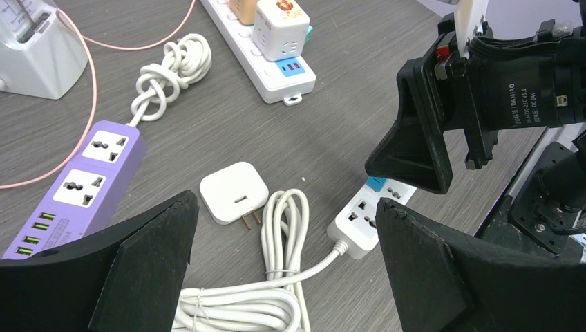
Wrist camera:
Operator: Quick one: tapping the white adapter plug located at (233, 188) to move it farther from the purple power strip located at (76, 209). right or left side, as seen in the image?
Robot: left
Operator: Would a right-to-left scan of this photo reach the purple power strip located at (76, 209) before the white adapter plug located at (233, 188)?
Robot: no
